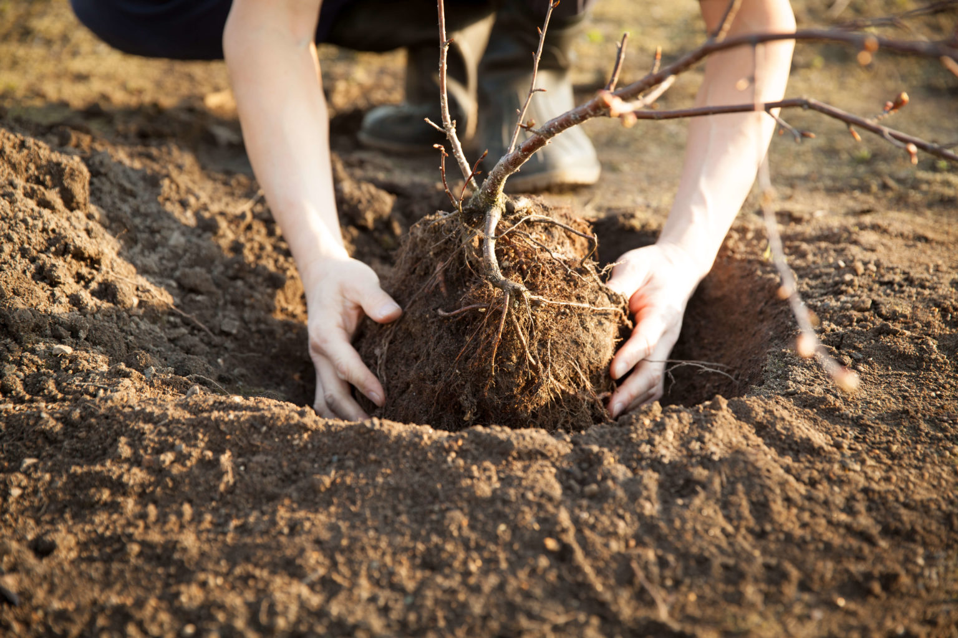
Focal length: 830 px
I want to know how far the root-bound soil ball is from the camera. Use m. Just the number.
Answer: 0.738
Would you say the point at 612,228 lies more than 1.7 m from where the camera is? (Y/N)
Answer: N
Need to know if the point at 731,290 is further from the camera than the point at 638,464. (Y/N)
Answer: Y
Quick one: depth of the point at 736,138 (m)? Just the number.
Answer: 0.892
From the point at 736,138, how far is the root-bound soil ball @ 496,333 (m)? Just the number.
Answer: 0.367
